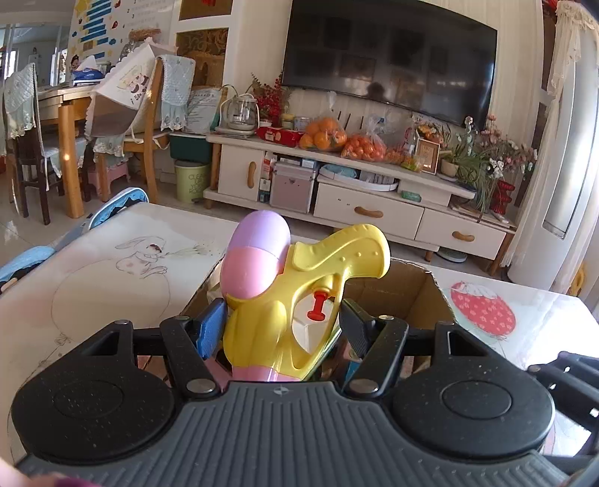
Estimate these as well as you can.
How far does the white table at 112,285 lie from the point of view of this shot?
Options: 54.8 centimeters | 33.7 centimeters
33.7 centimeters

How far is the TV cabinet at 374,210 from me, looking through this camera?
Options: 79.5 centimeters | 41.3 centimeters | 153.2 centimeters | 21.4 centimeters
153.2 centimeters

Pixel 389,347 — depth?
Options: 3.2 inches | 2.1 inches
3.2 inches

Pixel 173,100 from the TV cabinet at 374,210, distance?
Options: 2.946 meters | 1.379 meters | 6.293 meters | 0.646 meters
1.379 meters

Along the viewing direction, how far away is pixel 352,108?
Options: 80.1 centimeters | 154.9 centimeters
154.9 centimeters

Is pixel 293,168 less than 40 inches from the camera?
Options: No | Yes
No

